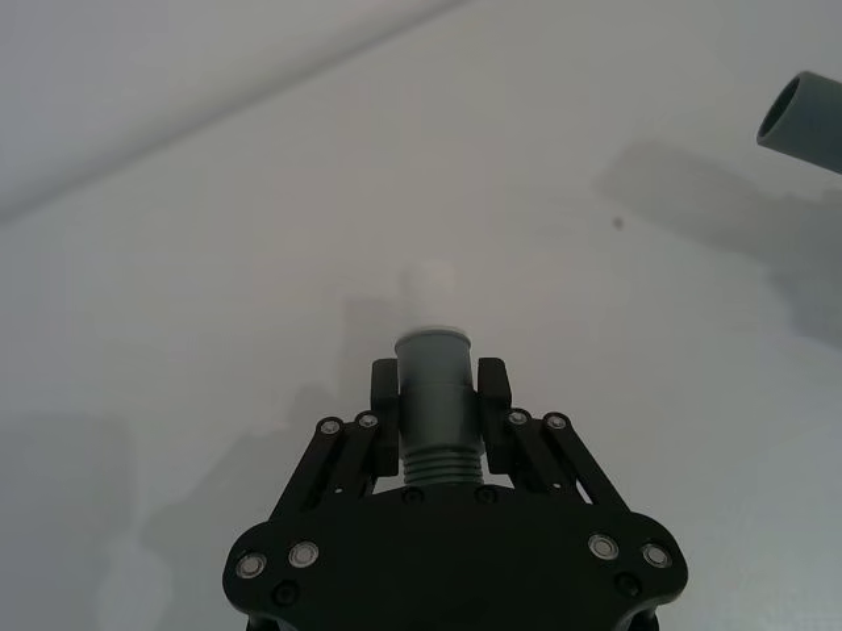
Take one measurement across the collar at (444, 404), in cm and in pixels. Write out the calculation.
Actual size ≈ 2.3 cm
Opposite edges: (400, 408), (473, 403)
Size in the image = √((473 - 400)² + (408 - 403)²) = 73 px
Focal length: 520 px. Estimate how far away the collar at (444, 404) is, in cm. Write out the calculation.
Depth = focal length × actual size / size in the image = 520 × 2.3 / 73 = 16.4 cm
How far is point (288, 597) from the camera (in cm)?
9.5
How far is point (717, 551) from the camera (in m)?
0.170
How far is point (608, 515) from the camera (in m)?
0.105
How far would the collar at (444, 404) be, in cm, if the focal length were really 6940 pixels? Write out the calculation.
Depth = focal length × actual size / size in the image = 6940 × 2.3 / 73 = 218.7 cm
